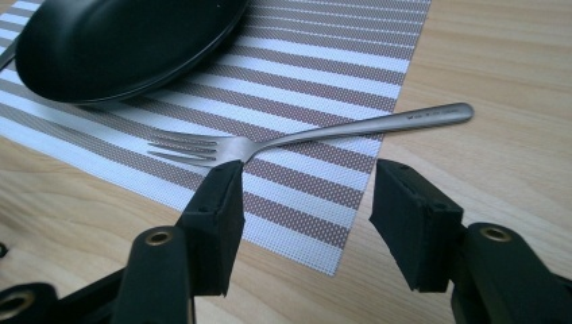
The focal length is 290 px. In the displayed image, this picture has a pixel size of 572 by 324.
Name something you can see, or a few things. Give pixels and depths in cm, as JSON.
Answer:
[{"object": "placemat", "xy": [324, 74], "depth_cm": 20.7}, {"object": "plate", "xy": [122, 41], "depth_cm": 25.8}, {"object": "fork", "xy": [317, 134], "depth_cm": 18.2}]

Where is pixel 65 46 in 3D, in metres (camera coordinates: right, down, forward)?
(-0.200, -0.105, 0.264)

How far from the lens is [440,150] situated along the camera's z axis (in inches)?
6.55

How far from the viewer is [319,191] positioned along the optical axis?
168 millimetres

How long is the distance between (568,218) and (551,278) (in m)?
0.12

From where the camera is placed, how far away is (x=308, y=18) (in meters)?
0.24

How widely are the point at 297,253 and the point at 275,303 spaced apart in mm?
26

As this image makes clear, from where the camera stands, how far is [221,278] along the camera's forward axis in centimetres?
7.4

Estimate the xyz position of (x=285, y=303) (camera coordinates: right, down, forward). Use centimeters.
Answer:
(0.0, 7.0, 14.5)

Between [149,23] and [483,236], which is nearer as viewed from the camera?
[483,236]

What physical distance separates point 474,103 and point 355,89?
0.07 m

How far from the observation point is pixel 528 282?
0.05 m

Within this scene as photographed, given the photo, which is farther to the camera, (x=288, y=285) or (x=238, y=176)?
(x=288, y=285)

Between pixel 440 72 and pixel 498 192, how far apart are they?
0.09m

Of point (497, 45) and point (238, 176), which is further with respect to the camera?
point (497, 45)

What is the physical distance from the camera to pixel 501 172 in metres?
0.15

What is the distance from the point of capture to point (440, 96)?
0.18 m

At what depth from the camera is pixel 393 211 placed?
8.7cm
